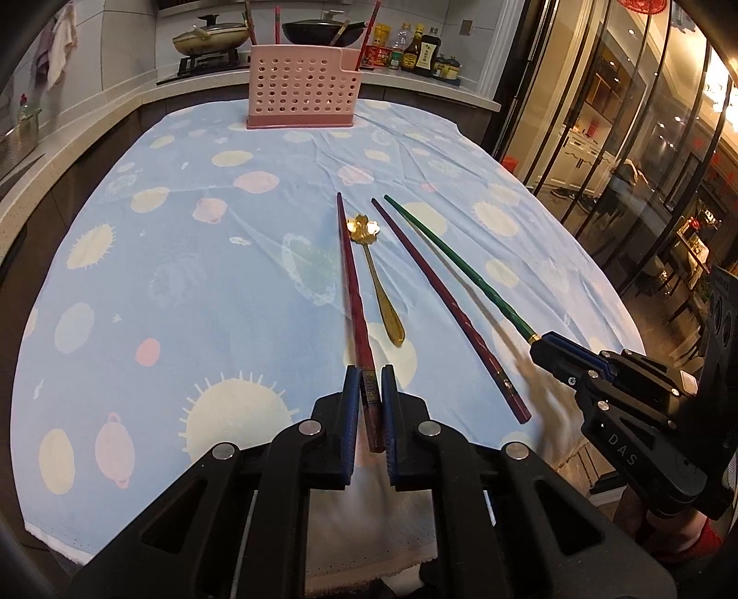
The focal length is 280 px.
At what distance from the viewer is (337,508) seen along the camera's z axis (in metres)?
0.109

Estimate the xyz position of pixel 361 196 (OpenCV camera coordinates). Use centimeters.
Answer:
(-0.8, -10.5, 27.7)

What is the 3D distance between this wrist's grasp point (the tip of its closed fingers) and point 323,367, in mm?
37

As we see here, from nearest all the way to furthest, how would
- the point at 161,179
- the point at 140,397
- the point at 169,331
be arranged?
the point at 140,397
the point at 169,331
the point at 161,179

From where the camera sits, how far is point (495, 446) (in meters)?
0.141

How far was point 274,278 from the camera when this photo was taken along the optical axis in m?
0.189

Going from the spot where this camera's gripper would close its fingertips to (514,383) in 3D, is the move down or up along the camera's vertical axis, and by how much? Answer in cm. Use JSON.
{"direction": "down", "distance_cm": 2.3}

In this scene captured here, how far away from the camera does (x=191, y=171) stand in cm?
26.4

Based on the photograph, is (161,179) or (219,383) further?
(161,179)

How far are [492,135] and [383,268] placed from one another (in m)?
1.206

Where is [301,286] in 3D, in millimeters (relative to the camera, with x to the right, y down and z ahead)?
(-46, -9, 190)

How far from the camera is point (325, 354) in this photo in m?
0.162

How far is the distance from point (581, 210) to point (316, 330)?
366.2 cm

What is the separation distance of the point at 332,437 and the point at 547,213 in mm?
454

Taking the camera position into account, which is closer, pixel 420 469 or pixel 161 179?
pixel 420 469

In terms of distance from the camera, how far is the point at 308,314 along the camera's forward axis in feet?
0.581

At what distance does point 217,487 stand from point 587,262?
1.462 ft

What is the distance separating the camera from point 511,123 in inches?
36.31

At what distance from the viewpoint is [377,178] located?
309 millimetres

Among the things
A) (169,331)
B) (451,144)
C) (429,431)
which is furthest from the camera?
(451,144)

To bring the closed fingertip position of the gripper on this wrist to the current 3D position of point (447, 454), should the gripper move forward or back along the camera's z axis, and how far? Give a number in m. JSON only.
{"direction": "back", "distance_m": 0.066}

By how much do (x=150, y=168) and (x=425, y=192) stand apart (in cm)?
35.9

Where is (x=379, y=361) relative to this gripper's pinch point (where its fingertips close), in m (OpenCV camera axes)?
(0.006, 0.002, 0.035)

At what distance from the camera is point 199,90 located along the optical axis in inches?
21.36

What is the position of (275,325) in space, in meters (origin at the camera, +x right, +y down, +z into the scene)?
(-0.058, 0.016, 0.167)

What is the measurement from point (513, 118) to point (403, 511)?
1.312 metres

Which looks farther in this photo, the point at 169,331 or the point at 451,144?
the point at 451,144
